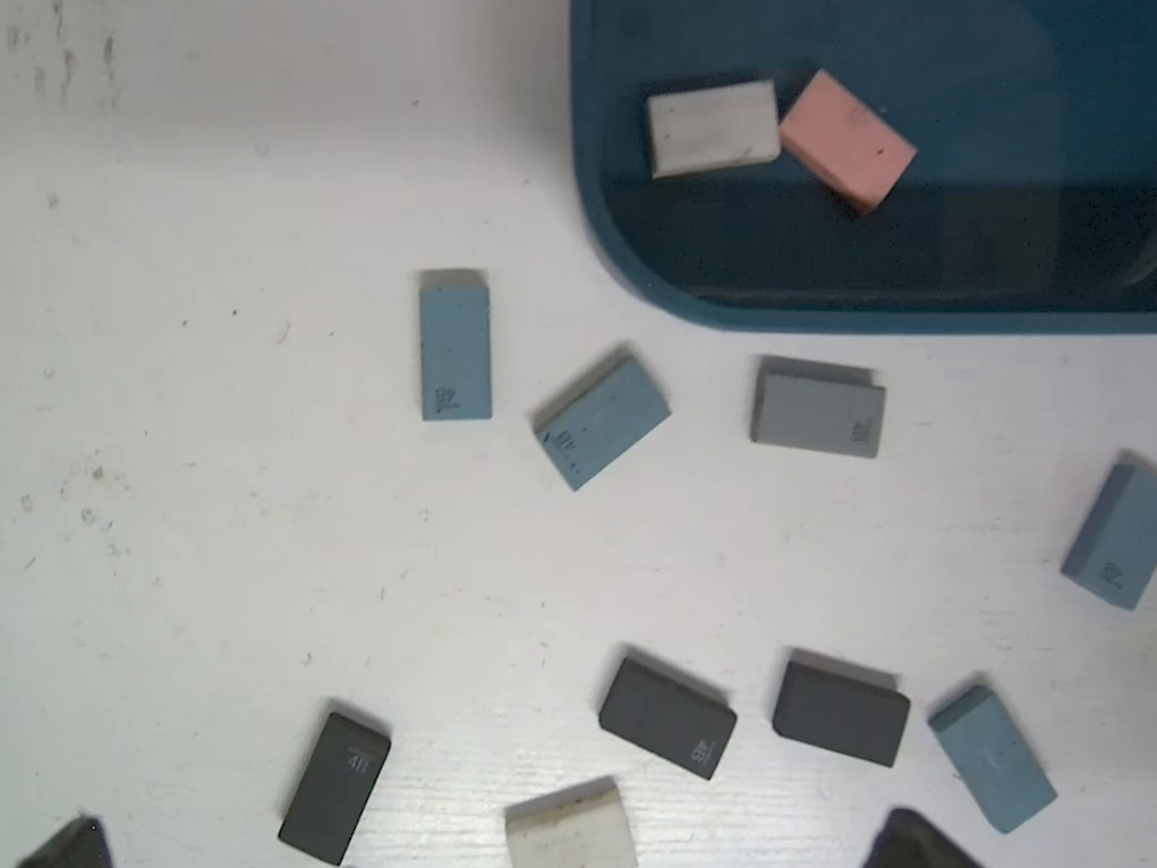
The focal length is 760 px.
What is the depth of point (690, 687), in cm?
28.4
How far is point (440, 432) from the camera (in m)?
0.279
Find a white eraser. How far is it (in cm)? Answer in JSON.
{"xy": [715, 127], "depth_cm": 26.5}
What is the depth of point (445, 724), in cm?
28.2
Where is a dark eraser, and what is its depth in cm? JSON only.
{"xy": [338, 783], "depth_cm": 27.3}
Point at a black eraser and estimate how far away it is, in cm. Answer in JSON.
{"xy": [655, 712], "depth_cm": 27.6}
